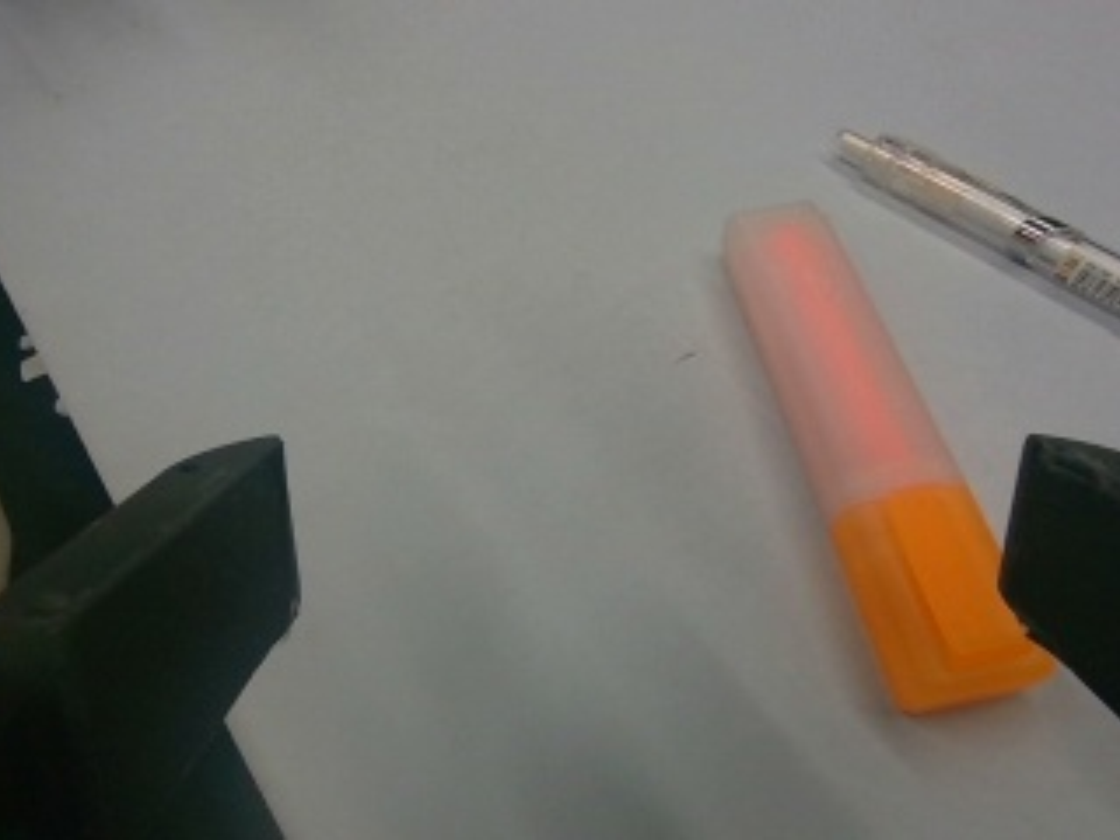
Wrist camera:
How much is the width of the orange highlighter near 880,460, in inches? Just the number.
1.1
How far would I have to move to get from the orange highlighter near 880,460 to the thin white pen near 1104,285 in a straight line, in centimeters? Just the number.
8.2
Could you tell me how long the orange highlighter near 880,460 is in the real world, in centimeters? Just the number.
11.6
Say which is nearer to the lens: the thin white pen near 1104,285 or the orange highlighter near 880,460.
orange highlighter
